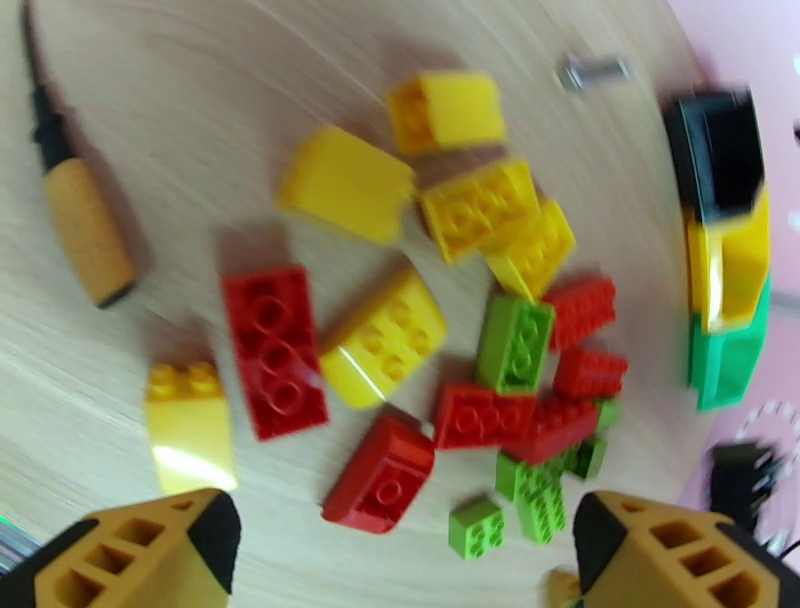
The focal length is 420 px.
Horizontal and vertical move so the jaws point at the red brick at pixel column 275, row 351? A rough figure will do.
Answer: left by 49 mm and up by 2 mm
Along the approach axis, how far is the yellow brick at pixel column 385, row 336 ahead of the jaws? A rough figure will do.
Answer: approx. 92 mm
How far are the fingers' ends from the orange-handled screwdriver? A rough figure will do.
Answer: approx. 135 mm
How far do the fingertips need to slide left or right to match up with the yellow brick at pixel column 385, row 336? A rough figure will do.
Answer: left by 9 mm
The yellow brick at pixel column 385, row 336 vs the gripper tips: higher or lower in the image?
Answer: higher
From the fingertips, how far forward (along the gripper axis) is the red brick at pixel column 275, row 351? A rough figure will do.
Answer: approx. 71 mm
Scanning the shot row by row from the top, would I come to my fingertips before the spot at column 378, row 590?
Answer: yes
